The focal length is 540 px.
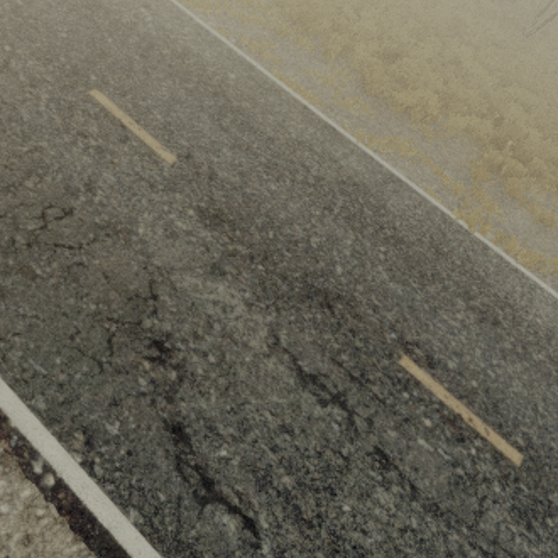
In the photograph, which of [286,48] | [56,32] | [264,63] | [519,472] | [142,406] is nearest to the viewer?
[142,406]

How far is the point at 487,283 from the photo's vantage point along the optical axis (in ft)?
29.8

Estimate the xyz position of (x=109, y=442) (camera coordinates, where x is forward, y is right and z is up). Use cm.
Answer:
(544, -164, -149)

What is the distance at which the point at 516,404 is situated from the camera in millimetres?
7769

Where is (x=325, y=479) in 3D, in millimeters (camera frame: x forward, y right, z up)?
(6113, 448, -1980)

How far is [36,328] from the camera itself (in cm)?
565

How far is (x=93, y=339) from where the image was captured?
584 cm

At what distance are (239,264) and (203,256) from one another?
48cm

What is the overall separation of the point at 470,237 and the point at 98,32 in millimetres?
7392

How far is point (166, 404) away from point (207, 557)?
1.36 m

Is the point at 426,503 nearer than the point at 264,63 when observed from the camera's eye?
Yes

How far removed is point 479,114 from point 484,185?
9.60 ft

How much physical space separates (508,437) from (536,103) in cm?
1018

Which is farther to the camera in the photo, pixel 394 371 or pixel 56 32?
pixel 56 32

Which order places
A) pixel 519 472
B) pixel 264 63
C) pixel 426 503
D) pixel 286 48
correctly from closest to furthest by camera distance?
pixel 426 503 → pixel 519 472 → pixel 264 63 → pixel 286 48

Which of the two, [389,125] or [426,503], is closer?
[426,503]

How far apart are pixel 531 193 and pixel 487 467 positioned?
6.92 m

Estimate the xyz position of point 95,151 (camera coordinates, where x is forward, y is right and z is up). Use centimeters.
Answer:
(713, -255, 178)

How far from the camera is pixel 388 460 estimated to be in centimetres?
651

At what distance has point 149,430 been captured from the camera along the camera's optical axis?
5630 mm

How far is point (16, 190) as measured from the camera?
20.8ft

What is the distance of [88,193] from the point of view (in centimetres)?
673

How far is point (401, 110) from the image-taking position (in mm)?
11433
